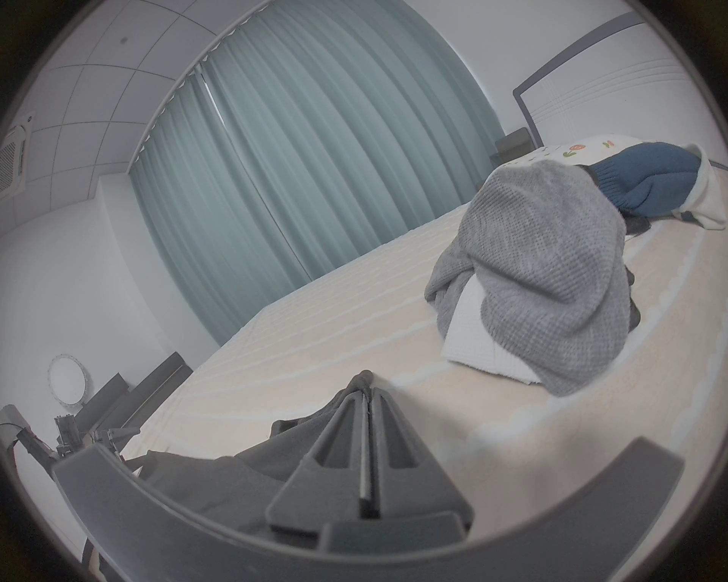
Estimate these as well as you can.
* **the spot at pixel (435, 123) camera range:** 97 centimeters.
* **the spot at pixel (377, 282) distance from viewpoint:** 47 centimeters.
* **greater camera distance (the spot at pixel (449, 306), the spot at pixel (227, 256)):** The spot at pixel (227, 256).
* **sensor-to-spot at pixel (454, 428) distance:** 11 centimeters.
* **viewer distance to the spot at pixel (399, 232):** 123 centimeters.
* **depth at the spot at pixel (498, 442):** 9 centimeters.
